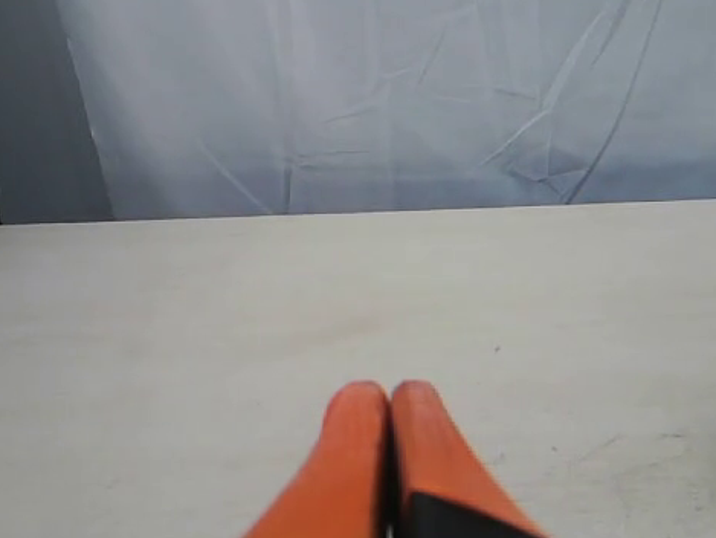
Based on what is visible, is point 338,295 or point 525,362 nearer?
point 525,362

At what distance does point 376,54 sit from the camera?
2.237ft

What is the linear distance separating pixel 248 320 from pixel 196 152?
0.27m

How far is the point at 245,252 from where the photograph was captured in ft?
2.08

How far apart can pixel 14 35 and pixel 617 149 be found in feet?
1.88

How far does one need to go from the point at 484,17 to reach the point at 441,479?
0.63 metres

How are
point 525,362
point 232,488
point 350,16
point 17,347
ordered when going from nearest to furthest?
point 232,488 → point 525,362 → point 17,347 → point 350,16

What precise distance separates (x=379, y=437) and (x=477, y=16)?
0.62 metres

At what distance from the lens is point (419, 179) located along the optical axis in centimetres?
73.6

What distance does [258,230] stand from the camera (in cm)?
67.4

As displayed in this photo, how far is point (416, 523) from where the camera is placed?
3.13 inches

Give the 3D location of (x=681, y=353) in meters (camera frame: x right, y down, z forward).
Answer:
(0.203, 0.053, 0.470)

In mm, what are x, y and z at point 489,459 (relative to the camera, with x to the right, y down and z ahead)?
(69, 100, 399)

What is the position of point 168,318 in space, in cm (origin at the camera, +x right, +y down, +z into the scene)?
(-13.6, 3.5, 54.8)

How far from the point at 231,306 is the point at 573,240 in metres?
0.28

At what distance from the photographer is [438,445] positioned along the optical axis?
95 millimetres

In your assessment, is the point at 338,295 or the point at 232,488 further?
the point at 338,295

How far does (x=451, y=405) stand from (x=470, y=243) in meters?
0.21

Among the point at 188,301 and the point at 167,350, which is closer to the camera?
the point at 167,350

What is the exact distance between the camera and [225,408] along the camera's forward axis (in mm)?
451

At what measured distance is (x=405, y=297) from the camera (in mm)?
553

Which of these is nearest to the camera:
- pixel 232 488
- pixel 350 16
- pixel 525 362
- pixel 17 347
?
pixel 232 488

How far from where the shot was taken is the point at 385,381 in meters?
0.47
